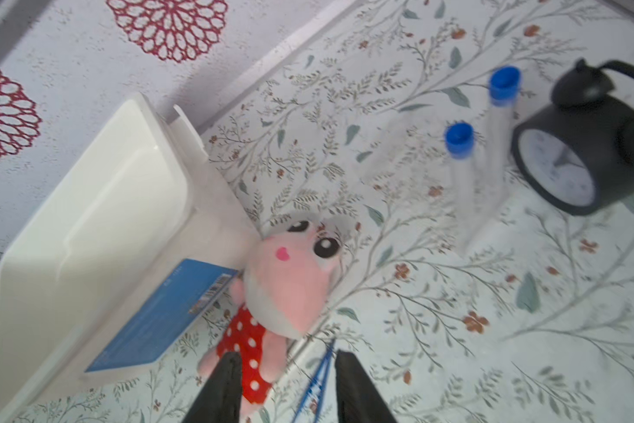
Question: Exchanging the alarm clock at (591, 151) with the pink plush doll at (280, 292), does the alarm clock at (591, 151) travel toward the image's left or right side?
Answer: left

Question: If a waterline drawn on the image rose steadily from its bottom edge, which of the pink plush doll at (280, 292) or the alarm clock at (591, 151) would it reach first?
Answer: the pink plush doll

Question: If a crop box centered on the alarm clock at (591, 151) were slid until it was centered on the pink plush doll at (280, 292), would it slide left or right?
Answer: left

